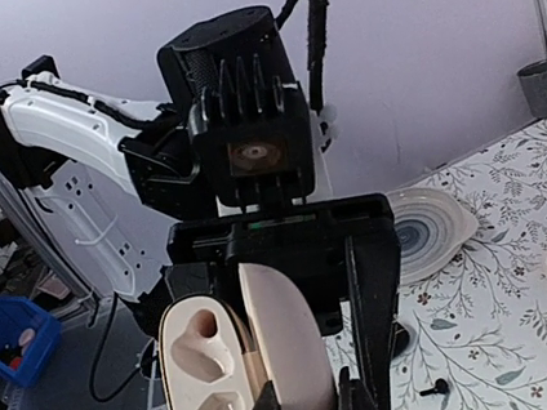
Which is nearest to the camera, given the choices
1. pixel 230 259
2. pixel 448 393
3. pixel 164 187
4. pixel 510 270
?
pixel 230 259

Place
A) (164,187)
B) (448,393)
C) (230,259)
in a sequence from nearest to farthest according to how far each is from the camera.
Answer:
(230,259) < (164,187) < (448,393)

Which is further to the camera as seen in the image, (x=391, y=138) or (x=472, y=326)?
(x=391, y=138)

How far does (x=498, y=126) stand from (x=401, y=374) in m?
0.533

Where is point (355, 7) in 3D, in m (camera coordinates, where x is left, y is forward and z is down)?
(-0.123, 0.617, -0.302)

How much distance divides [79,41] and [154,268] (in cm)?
35.9

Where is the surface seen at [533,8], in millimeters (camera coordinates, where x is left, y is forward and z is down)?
(-463, 635, -349)

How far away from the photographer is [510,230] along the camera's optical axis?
1.756 ft

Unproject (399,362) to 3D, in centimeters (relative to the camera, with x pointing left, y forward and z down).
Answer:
(-14.2, 47.3, 18.5)

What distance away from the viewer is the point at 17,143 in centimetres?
39.3

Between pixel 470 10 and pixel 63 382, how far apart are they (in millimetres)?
965

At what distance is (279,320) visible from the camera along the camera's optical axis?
9.6 centimetres

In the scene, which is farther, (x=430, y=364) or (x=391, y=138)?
(x=391, y=138)

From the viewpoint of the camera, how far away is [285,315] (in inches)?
3.81

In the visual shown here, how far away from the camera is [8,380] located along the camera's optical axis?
0.773 meters

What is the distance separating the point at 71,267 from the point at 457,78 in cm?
81.1

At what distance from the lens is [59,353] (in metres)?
0.775

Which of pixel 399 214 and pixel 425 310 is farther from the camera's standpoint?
pixel 399 214

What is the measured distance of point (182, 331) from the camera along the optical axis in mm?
113

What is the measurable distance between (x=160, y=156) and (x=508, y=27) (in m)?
0.663

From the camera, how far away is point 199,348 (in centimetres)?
11.2

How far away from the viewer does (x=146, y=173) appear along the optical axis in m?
0.310

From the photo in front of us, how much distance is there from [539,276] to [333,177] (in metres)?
0.403
